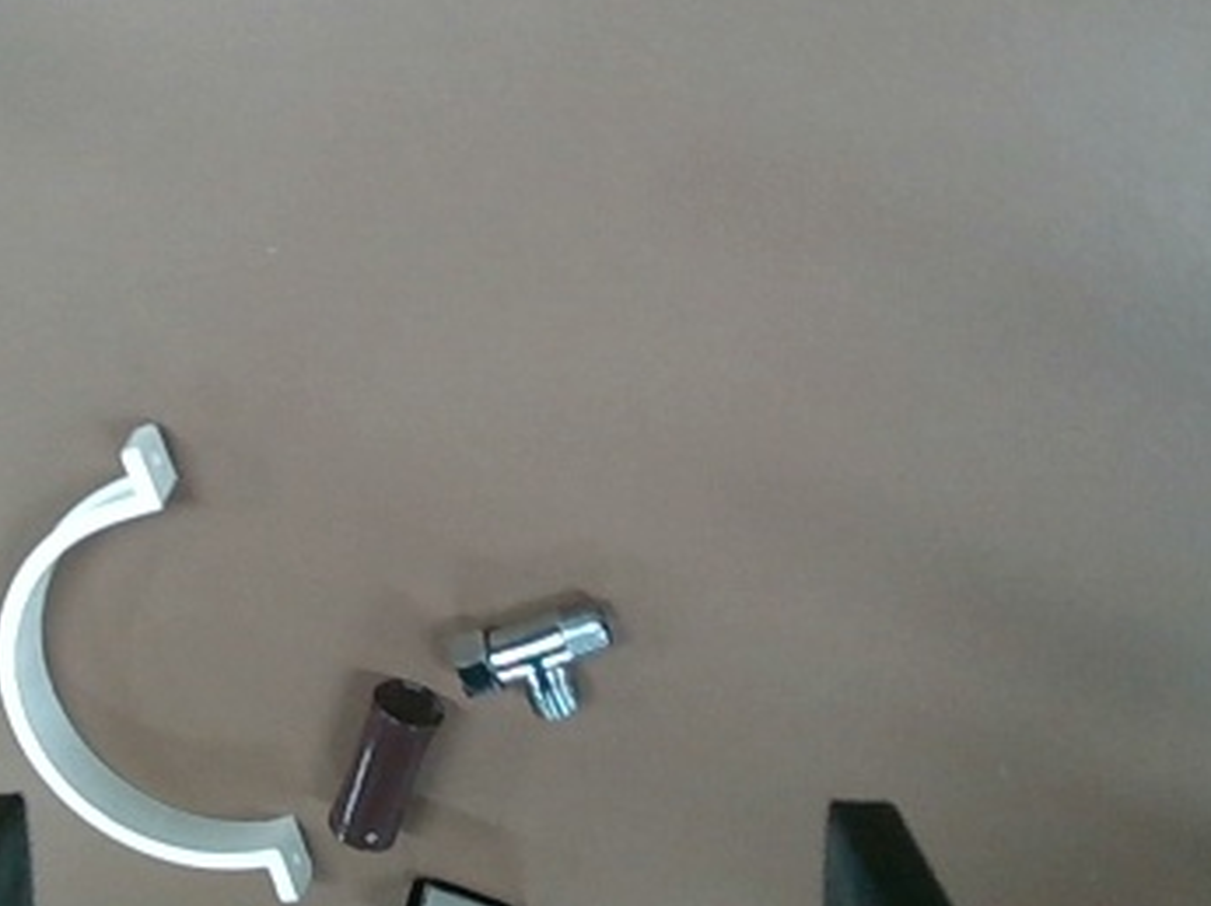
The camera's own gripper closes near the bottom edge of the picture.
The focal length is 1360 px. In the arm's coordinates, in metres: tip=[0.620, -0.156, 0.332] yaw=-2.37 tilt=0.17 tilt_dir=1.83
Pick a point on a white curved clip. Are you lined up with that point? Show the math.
White curved clip: at (117, 806)
Spot straight below the gripper: (557, 320)
Gap right in the image ≈ -0.181 m
Gap up in the image ≈ -0.198 m
Image right, in the arm's axes = (cos(yaw), sin(yaw)) = (cos(-2.37), sin(-2.37)) = (-0.717, -0.697)
Image up, in the arm's axes = (-sin(yaw), cos(yaw)) = (0.697, -0.717)
Move = gap right · image right + gap up · image up = -0.181 · (-0.717, -0.697) + (-0.198) · (0.697, -0.717) = (-0.008, 0.268) m
Target = tip + move = (0.620, -0.156) + (-0.008, 0.268) = (0.612, 0.112) m
Length of the move = √((-0.008)² + 0.268²) = 0.268 m
Lined up (within 0.02 m)? 0.268 ≥ 0.02, so no
